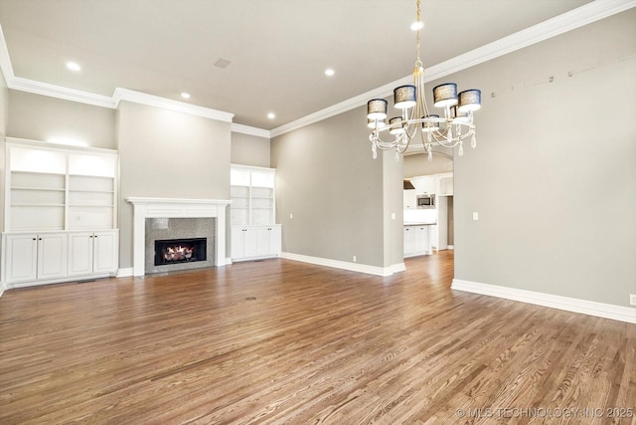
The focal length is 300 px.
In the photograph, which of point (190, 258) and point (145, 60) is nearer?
point (145, 60)

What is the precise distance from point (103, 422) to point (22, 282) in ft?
16.0

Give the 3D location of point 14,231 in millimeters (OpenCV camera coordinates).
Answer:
(-5231, 325, 5137)

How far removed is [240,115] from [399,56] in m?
4.33

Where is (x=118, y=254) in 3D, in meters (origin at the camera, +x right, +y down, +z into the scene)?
(-3.93, 0.82, 5.89)

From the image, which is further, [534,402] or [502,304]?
[502,304]

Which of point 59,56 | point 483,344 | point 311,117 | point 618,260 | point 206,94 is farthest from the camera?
point 311,117

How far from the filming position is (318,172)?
741cm

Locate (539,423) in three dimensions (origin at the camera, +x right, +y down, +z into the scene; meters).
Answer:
(1.32, 1.26, 1.78)

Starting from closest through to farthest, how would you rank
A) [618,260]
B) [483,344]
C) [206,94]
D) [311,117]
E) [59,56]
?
[483,344], [618,260], [59,56], [206,94], [311,117]

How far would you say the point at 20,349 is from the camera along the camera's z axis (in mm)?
2734

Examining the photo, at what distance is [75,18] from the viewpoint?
148 inches

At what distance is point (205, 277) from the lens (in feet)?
19.3

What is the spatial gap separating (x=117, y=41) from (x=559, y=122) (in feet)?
20.1

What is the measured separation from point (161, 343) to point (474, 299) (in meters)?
4.04

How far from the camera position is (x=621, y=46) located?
11.4ft

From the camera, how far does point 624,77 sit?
11.3 feet

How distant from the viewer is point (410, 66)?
495cm

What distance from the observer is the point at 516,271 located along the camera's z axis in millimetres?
4254

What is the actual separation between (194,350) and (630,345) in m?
4.05

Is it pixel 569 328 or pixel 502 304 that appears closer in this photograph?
pixel 569 328

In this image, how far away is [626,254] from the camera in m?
3.42

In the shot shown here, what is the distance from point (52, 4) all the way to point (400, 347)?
544 cm
